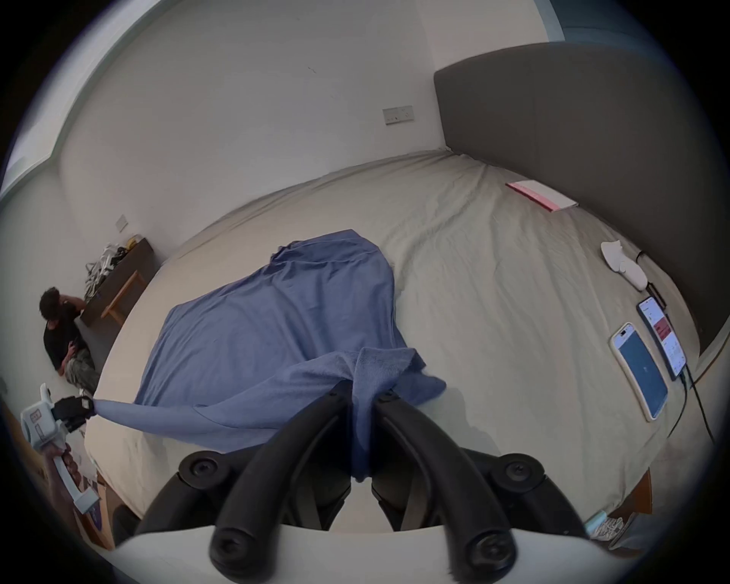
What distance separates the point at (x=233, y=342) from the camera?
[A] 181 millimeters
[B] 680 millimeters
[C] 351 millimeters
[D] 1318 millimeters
C

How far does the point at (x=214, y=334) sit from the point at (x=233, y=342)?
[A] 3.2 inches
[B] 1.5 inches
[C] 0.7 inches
A

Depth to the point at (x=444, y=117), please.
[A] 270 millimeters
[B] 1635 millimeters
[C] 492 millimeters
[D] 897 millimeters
D

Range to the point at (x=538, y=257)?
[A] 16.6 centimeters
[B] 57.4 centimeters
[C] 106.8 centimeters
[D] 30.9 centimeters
D

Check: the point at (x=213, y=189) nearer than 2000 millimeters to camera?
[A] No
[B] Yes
B

